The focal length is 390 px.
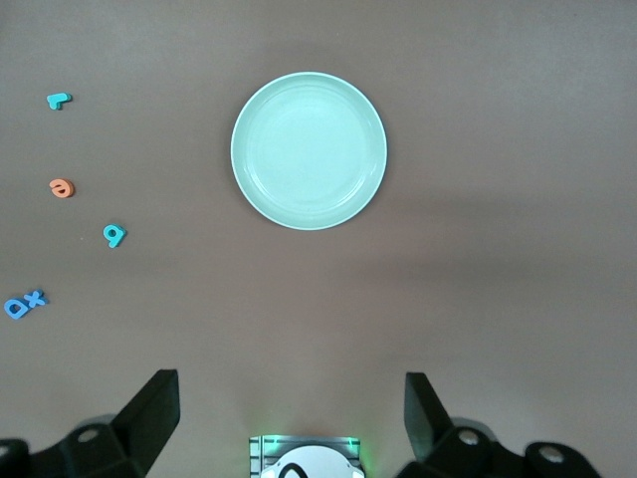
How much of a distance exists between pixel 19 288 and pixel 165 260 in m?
0.229

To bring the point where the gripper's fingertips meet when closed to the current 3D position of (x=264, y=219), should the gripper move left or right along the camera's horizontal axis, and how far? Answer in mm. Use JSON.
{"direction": "left", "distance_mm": 69}

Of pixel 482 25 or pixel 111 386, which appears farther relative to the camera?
pixel 111 386

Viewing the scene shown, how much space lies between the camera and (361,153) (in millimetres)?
508

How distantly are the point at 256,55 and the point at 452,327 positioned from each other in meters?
0.484

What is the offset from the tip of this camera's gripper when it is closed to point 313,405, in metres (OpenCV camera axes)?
(-0.003, 0.222, 0.490)

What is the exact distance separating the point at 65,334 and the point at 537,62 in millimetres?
780

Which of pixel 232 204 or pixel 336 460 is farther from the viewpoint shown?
pixel 336 460

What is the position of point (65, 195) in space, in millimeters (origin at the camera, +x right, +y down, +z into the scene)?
(-347, -61, 518)

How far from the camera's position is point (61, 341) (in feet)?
1.978

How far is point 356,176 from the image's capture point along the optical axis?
51.7cm

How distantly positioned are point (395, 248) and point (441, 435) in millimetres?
457

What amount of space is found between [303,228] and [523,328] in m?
0.390

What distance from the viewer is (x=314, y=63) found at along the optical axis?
47.7 centimetres

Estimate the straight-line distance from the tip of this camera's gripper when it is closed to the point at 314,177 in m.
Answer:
0.384

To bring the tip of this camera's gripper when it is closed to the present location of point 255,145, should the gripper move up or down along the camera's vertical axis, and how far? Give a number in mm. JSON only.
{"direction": "up", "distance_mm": 183}

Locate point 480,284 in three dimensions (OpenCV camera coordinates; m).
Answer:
(0.241, 0.066, 0.582)

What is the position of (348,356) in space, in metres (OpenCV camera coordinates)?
(0.045, 0.186, 0.621)

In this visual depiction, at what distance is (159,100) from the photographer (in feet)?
1.600

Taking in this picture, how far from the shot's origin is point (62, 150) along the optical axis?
50.6 centimetres

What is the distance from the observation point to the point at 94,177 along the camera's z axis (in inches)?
20.42

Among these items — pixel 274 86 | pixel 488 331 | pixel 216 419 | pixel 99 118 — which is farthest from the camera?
pixel 216 419

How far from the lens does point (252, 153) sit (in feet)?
1.649

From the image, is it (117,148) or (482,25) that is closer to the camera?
(482,25)

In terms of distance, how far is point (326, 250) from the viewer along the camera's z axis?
1.837 feet

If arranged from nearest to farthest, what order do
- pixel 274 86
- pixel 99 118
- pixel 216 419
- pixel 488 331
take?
1. pixel 274 86
2. pixel 99 118
3. pixel 488 331
4. pixel 216 419

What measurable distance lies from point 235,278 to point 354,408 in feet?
1.014
